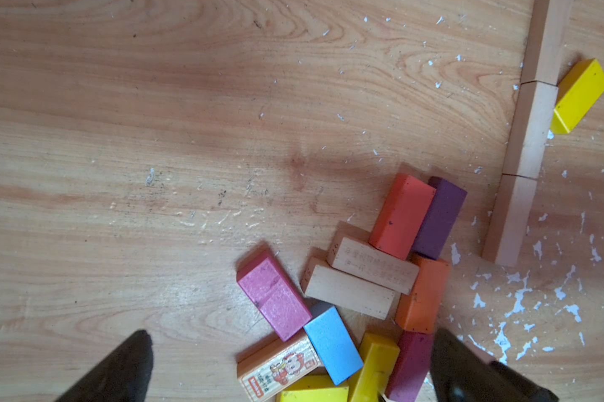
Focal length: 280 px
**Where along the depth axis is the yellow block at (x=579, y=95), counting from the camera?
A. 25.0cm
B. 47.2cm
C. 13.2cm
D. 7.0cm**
A. 25.0cm

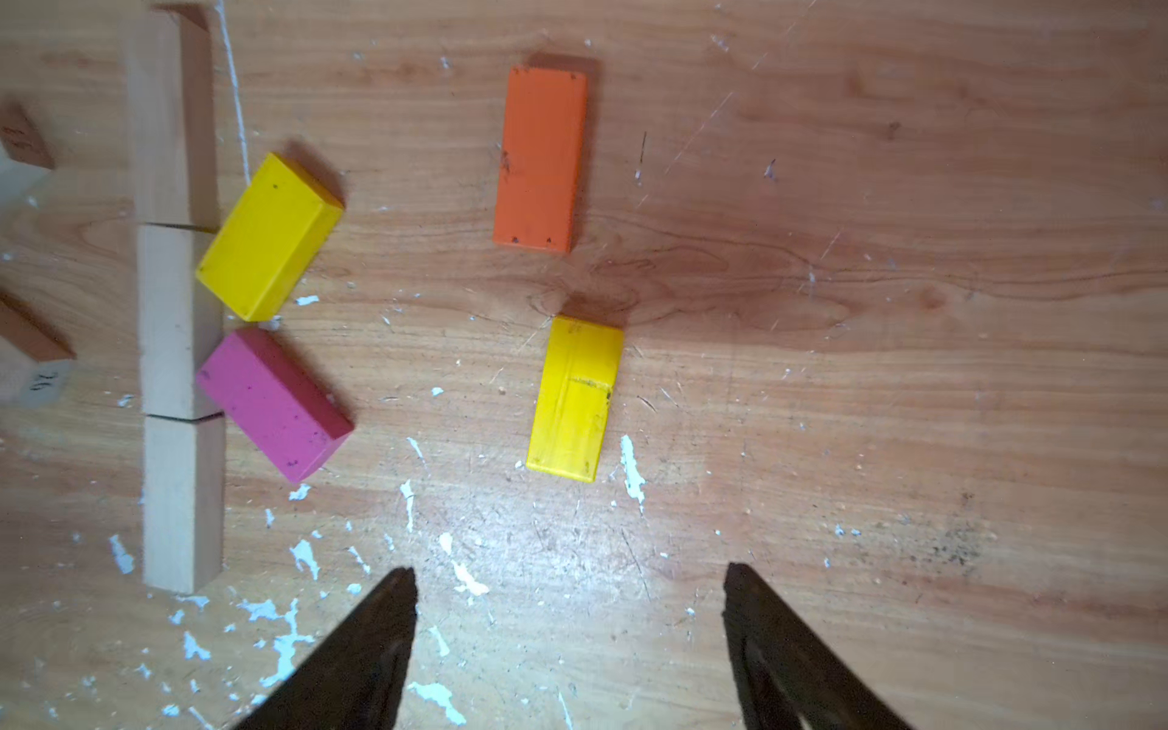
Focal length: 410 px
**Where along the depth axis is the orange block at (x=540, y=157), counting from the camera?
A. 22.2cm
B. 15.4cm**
B. 15.4cm

